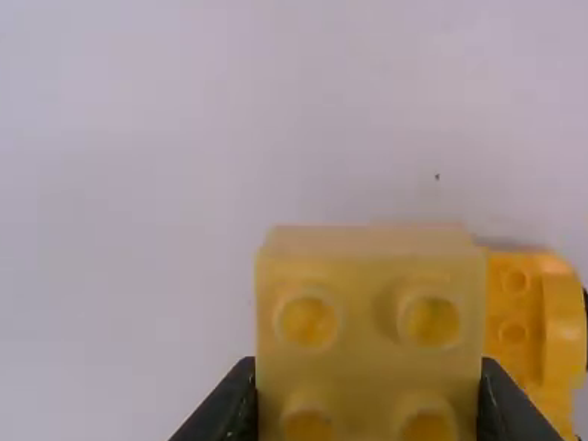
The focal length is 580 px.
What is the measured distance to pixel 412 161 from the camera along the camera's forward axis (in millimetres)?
199

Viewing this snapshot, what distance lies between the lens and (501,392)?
0.254ft

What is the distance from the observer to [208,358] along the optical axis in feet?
0.735

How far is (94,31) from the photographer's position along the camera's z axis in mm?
228

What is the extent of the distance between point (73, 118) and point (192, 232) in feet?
0.216

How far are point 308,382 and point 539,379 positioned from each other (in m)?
0.109

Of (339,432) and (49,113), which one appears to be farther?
(49,113)

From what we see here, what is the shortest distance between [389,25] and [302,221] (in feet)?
0.251

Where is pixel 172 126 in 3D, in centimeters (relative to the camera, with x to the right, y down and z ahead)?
(-4.5, -3.5, 22.2)

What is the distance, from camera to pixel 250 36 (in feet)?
0.695

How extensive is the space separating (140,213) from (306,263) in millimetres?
151

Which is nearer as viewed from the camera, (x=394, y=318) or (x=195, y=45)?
(x=394, y=318)

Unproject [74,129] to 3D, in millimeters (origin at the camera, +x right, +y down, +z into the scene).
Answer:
(-84, -36, 233)

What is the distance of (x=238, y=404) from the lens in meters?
0.078

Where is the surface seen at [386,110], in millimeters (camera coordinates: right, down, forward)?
(33, -39, 201)

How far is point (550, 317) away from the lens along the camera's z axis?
0.530 feet

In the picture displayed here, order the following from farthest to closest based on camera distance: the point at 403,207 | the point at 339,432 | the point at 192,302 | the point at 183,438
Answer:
the point at 192,302 → the point at 403,207 → the point at 339,432 → the point at 183,438

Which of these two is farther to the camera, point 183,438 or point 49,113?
point 49,113

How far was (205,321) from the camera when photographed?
22.3cm

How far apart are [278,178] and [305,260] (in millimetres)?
126

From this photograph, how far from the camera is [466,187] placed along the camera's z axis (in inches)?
7.68

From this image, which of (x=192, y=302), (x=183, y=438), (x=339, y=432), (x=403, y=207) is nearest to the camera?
(x=183, y=438)

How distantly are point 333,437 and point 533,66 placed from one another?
14.9 cm
